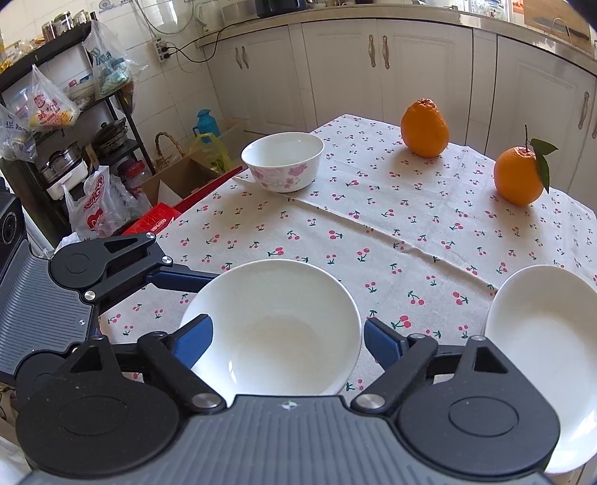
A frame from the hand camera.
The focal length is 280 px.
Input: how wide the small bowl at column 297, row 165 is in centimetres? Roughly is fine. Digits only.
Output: 9
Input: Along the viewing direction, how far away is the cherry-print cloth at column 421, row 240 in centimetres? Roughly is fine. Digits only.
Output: 28
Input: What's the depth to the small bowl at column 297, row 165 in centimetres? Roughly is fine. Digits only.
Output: 32
